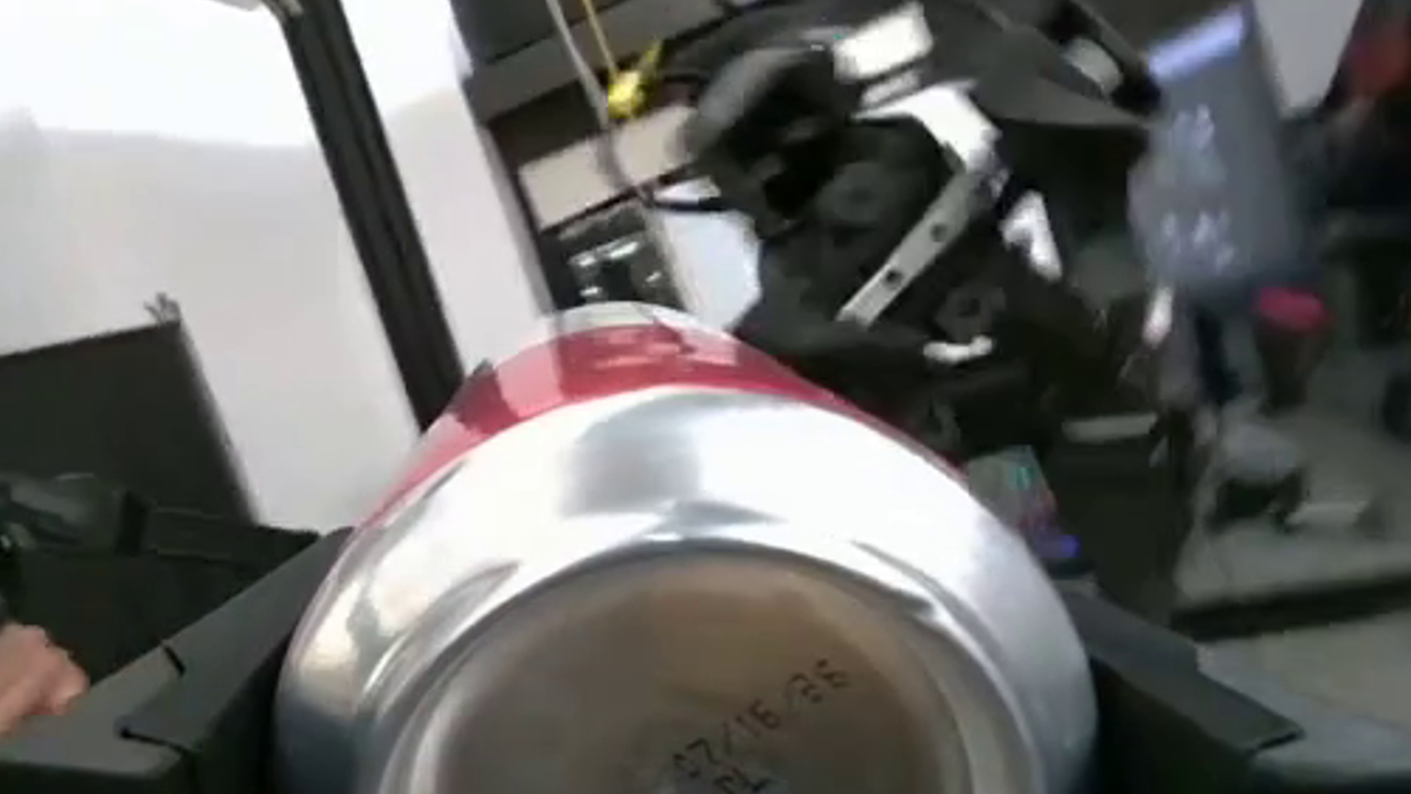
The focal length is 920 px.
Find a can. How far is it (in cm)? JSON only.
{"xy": [685, 688], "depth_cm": 7.0}
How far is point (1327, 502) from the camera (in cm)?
91.0
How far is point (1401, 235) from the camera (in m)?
2.83
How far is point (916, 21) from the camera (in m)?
3.07
